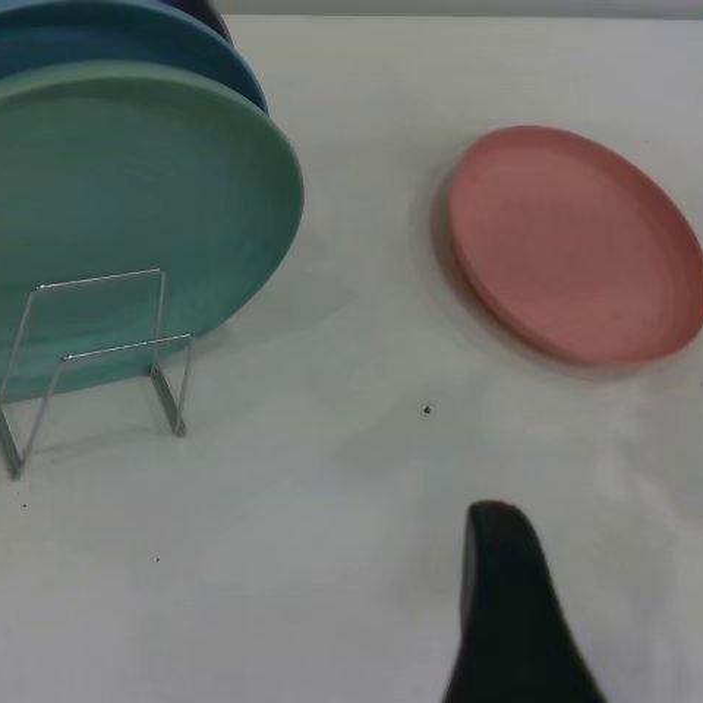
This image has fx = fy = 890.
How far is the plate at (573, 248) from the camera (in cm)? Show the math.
True span: about 19.6 cm
Edge pixels: (457, 170), (698, 331)
Apparent span = sqrt((698 - 457)^2 + (331 - 170)^2) = 290 px
Depth = focal length * true span / apparent span = 890 * 19.6 / 290 = 60.2 cm
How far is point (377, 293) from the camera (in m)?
0.564
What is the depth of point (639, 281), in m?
0.637
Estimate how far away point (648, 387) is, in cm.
59.2
